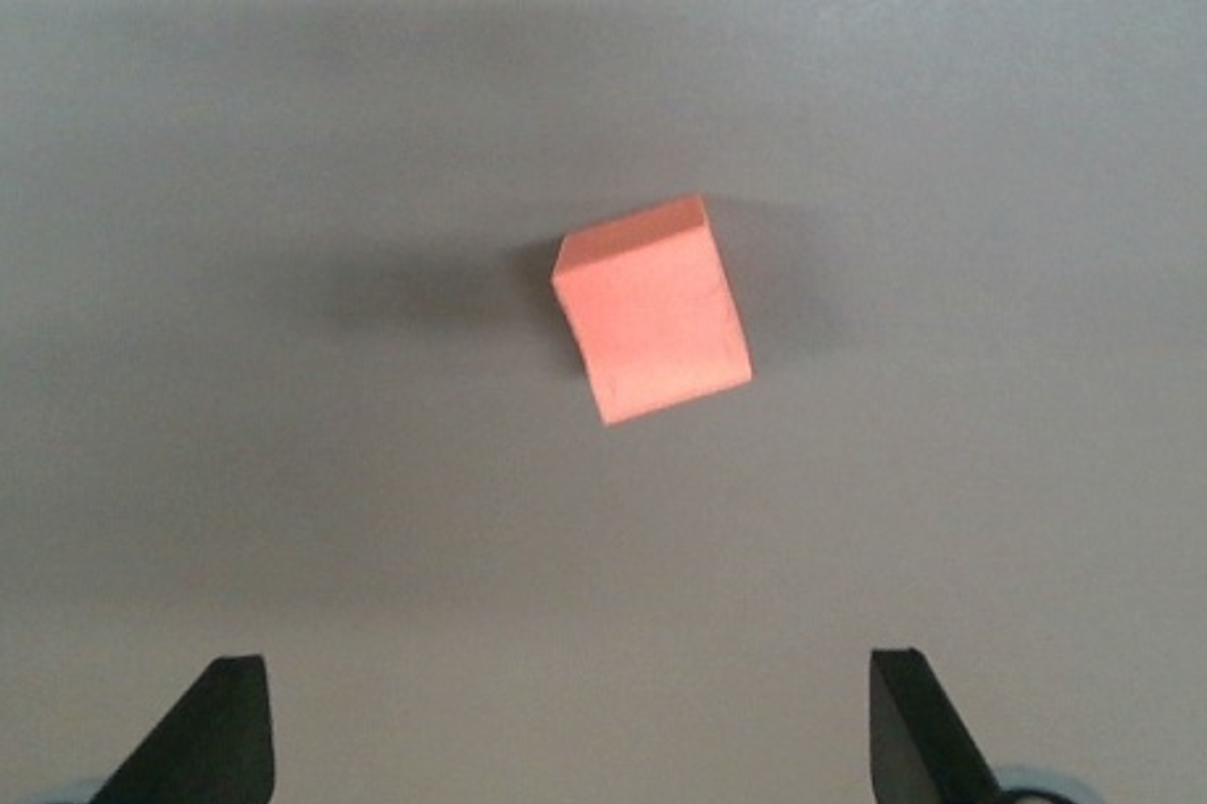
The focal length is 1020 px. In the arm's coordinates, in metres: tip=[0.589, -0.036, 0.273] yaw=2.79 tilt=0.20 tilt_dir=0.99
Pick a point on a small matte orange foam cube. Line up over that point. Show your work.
Small matte orange foam cube: at (641, 280)
Where the gripper would land: (631, 275)
Error right in the picture ≈ 0.004 m
Error up in the picture ≈ -0.002 m
Picture right, in the arm's axes = (cos(yaw), sin(yaw)) = (cos(2.79), sin(2.79)) = (-0.939, 0.344)
Picture up, in the arm's axes = (-sin(yaw), cos(yaw)) = (-0.344, -0.939)
Move = error right × picture right + error up × picture up = 0.004 × (-0.939, 0.344) + (-0.002) × (-0.344, -0.939) = (-0.003, 0.003) m
New position = tip + move = (0.589, -0.036) + (-0.003, 0.003) = (0.586, -0.033) m
Length of the move = √((-0.003)² + 0.003²) = 0.004 m
Lined up before moving (within 0.02 m)? 0.004 < 0.02, so yes
